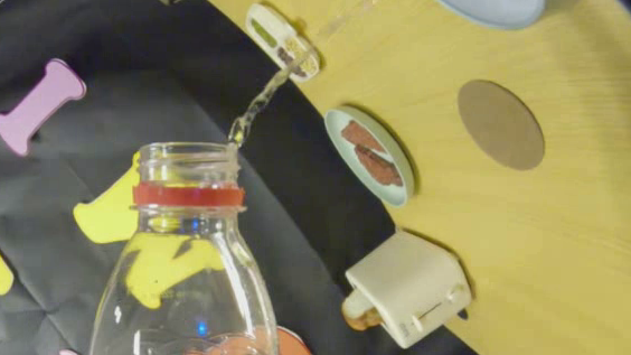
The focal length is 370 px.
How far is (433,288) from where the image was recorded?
0.516m

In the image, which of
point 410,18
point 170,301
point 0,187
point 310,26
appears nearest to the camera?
point 170,301

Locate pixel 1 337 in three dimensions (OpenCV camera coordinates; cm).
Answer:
(-97.8, 56.6, 74.0)

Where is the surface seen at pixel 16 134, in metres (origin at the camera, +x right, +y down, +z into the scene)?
(-0.759, -0.179, 0.736)

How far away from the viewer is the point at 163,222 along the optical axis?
0.089 metres

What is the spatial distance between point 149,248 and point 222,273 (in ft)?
0.069

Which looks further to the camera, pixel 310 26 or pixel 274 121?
pixel 274 121

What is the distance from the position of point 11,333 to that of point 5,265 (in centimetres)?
28.1

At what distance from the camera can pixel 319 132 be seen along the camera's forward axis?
78.5cm

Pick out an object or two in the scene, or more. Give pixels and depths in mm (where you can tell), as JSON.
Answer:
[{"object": "wooden table", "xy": [591, 285]}, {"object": "round brown coaster", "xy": [501, 125]}, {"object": "clear plastic bottle", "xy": [184, 339]}, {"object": "thin stream", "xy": [265, 95], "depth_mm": 778}]

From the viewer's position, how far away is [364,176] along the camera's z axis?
2.202 feet

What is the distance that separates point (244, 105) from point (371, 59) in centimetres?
41.0

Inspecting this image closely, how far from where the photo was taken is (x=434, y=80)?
1.160 ft

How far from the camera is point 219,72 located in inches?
30.71

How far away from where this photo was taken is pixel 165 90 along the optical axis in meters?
0.768

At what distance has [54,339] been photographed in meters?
0.763

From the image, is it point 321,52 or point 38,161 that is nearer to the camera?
point 321,52

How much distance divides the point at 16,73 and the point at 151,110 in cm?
44.7
